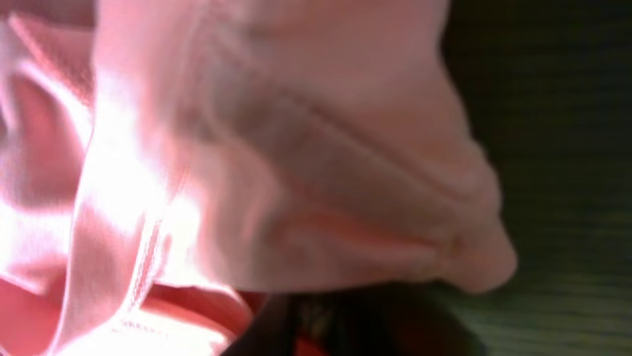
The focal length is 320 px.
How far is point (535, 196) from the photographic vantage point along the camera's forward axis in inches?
2.87

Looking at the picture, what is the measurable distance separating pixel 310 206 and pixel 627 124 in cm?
6.7

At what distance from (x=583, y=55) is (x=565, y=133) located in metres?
0.015

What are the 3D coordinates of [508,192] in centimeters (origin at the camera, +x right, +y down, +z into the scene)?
(4.5, 0.4, 7.4)

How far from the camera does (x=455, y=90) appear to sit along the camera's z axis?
0.224ft

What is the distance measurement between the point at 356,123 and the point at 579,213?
0.182 ft

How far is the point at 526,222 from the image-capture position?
0.247ft

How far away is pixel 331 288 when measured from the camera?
7.9 cm

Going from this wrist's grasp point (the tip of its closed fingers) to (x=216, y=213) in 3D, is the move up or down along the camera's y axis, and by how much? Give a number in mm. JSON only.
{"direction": "up", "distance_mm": 26}

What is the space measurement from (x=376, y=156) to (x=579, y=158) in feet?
0.144

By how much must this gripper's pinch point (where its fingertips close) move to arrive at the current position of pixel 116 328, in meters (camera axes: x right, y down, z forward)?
(-0.063, 0.014, 0.007)

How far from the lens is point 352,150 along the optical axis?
0.224ft

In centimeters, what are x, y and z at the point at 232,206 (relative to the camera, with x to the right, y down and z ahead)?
(-1.9, 0.7, 7.7)

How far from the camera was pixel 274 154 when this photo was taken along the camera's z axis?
0.070 metres

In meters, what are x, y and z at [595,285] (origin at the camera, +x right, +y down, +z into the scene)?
(0.069, 0.027, 0.078)

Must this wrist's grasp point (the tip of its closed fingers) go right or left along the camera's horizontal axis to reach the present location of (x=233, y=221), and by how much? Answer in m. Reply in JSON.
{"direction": "left", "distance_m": 0.019}

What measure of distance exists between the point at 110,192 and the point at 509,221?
0.325 ft

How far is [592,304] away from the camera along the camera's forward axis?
8.0cm

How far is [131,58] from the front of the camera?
70 millimetres

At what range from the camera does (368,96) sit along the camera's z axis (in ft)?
0.219

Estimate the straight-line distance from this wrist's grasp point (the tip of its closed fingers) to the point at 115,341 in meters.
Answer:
0.070

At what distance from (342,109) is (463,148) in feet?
0.095
